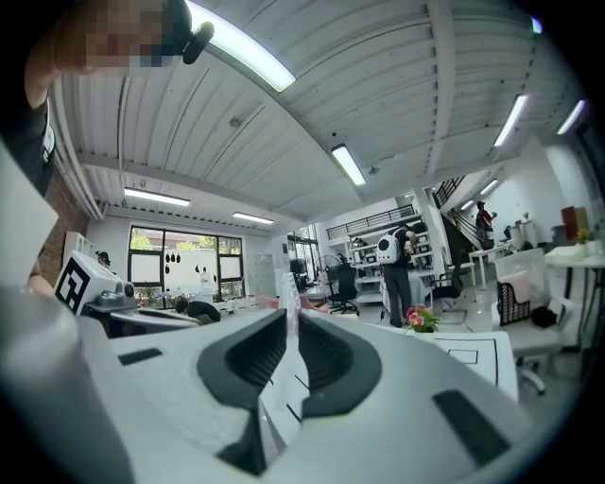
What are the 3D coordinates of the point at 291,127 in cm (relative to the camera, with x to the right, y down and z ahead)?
(-7.1, -131.8, 139.2)

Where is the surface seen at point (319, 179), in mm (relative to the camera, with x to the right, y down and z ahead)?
(447, -1254, 2730)

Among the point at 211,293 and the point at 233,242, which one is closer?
the point at 211,293

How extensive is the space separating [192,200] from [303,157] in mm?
2574

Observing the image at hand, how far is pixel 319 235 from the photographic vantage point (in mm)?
5121

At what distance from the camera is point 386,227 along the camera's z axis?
9.873ft

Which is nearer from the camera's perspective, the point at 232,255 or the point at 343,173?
the point at 343,173

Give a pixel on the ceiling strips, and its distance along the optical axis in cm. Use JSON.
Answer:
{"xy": [348, 163], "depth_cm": 185.3}

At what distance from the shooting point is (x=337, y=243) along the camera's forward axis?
5.174 metres

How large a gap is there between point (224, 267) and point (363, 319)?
4.129 m

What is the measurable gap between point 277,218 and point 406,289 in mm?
3664

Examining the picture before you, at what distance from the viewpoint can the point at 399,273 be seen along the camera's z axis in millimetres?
1791

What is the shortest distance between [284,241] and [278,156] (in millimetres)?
3611

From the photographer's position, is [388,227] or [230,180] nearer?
[230,180]

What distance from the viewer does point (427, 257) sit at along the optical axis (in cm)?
263.1

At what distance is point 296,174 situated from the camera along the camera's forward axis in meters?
2.507

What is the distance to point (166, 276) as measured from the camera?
117.00 inches

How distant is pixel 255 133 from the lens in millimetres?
1563
